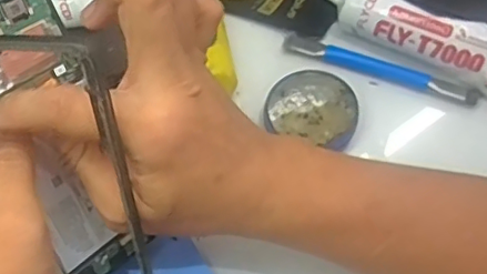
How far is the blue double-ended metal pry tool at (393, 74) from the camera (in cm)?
44.5
